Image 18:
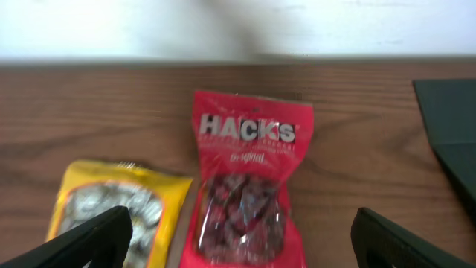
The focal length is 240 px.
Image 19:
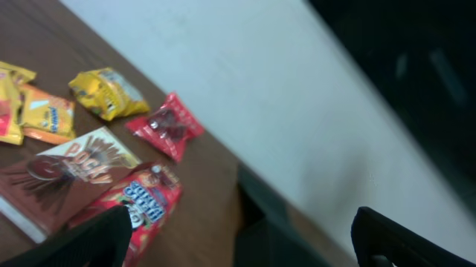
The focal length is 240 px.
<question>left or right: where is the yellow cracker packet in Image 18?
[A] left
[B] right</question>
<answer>[A]</answer>
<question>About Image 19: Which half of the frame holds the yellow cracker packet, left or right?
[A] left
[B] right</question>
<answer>[A]</answer>
